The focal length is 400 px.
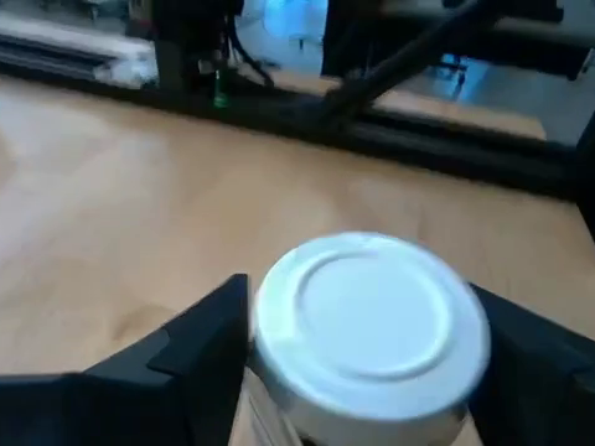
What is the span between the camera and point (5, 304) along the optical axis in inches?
7.69

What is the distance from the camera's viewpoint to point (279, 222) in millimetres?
263

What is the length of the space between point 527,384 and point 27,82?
49.0 cm

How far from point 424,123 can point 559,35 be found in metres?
0.325

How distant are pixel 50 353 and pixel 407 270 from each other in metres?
0.168

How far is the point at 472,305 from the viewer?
80 mm

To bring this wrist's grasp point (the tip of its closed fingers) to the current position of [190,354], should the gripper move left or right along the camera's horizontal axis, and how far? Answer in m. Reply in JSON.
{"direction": "left", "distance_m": 0.029}

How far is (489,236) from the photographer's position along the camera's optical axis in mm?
270

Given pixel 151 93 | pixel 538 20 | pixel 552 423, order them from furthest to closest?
pixel 538 20 > pixel 151 93 > pixel 552 423

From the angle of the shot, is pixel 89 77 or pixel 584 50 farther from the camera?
pixel 584 50

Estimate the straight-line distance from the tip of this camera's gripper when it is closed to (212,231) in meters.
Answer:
0.156

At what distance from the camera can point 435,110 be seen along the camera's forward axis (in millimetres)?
434

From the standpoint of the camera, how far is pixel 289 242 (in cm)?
24.8

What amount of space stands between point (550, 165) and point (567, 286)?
0.429 ft

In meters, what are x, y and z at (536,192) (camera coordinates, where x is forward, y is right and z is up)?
(0.320, 0.193, 0.025)

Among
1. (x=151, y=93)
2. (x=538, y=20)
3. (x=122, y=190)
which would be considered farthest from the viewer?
(x=538, y=20)

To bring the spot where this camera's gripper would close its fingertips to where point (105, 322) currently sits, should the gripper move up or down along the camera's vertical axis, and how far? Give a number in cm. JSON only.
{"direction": "down", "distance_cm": 2.8}

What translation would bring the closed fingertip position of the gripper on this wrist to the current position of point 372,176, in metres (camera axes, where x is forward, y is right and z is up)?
(0.209, 0.048, 0.057)

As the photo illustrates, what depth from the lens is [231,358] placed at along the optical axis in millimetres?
84

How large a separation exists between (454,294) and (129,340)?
15.7cm

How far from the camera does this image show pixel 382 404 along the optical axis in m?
0.065

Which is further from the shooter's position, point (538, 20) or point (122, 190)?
point (538, 20)

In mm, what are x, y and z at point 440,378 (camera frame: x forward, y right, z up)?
(68, 24, -27)

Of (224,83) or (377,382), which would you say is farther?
(224,83)

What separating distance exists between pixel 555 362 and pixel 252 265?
0.182 meters

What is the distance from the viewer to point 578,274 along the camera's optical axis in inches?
9.71

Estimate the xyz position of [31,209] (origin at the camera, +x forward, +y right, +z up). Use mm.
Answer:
(252, -167, 8)
